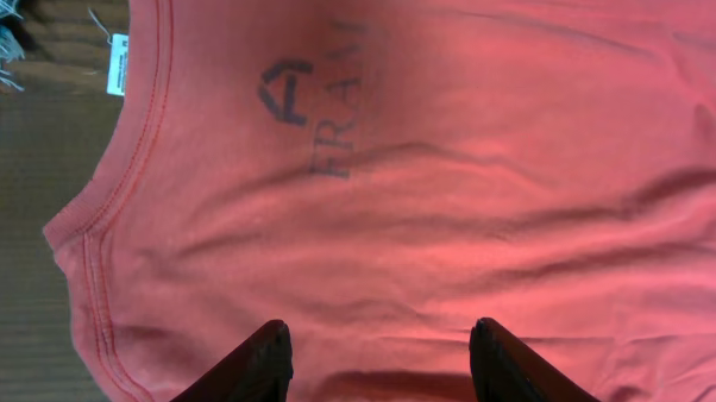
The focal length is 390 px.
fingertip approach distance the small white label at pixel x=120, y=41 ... 152 mm.
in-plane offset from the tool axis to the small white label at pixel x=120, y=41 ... Left: 140 mm, then up: 60 mm.
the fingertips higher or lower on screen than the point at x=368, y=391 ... Higher.
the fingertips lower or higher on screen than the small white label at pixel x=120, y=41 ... Lower.
